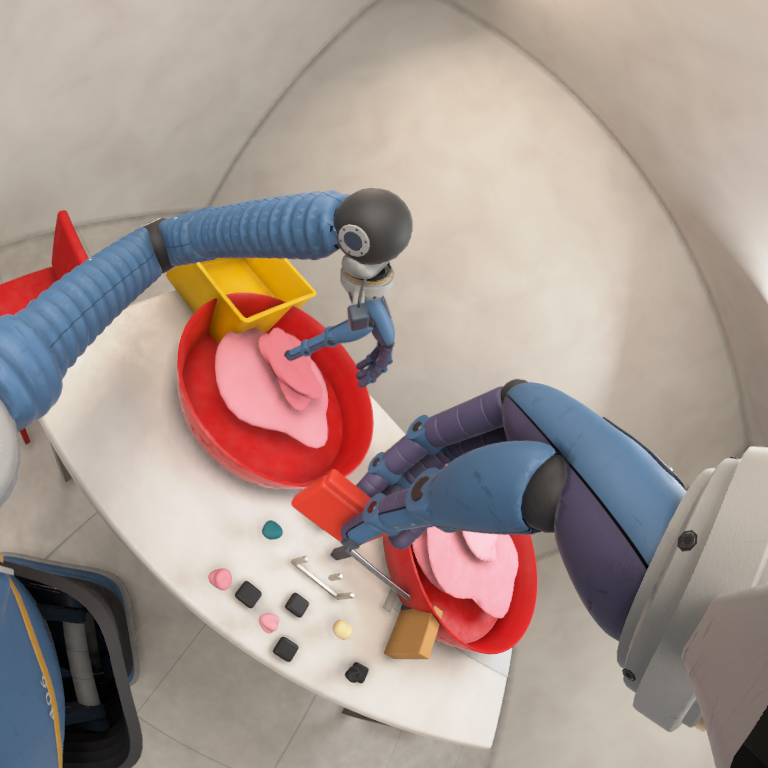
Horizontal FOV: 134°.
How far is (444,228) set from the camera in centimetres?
179.1

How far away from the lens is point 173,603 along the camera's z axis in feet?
2.851

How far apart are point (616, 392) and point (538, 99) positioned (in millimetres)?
1910

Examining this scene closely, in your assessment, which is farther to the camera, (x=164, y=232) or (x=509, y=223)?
(x=509, y=223)

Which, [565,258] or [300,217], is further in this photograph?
[565,258]

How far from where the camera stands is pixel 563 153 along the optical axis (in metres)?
1.345

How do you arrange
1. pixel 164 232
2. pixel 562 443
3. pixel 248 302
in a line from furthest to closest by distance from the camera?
pixel 248 302 → pixel 164 232 → pixel 562 443

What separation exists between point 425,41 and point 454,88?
43.3 centimetres

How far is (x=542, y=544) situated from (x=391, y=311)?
2468 millimetres

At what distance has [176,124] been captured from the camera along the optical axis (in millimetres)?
1261

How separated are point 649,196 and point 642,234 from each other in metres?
0.249

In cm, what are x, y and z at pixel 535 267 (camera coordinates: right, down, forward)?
(89.0, -68.4, 170.6)

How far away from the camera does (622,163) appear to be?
4.031 feet

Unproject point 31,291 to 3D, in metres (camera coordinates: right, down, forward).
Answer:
(-1.175, -0.308, 0.603)

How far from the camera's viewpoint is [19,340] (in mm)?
182

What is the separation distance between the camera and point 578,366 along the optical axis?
185.0 cm

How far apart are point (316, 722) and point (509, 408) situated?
1.696m

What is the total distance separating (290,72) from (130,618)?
3039mm

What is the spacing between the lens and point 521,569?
111.6 centimetres

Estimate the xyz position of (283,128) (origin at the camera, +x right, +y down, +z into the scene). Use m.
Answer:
(-0.717, -1.822, 1.769)

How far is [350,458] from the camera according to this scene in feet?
2.760

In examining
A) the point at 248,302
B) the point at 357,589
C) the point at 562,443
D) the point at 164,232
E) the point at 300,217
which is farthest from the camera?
the point at 248,302

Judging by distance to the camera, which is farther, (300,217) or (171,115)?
(171,115)
